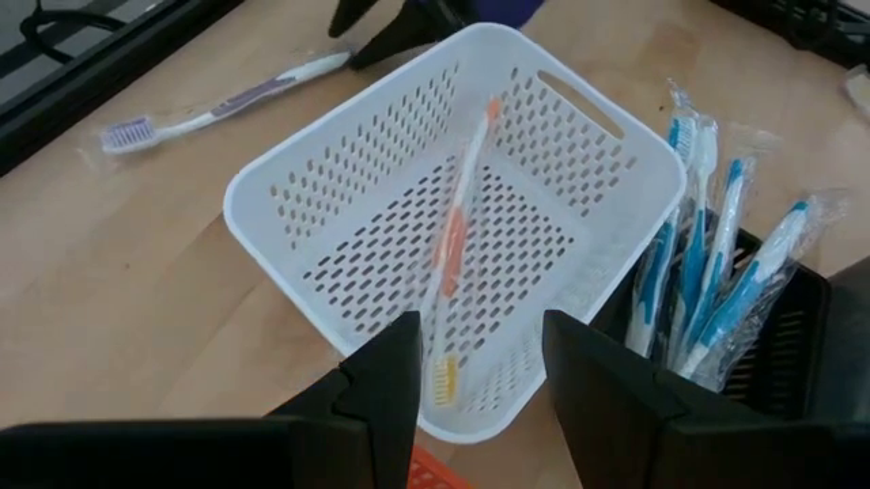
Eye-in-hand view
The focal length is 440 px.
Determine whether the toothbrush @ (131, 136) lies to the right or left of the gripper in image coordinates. left
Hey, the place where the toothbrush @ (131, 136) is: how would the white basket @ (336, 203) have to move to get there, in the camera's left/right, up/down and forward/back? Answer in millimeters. left by 125 millimeters, up by 41 millimeters and forward by 7 millimeters
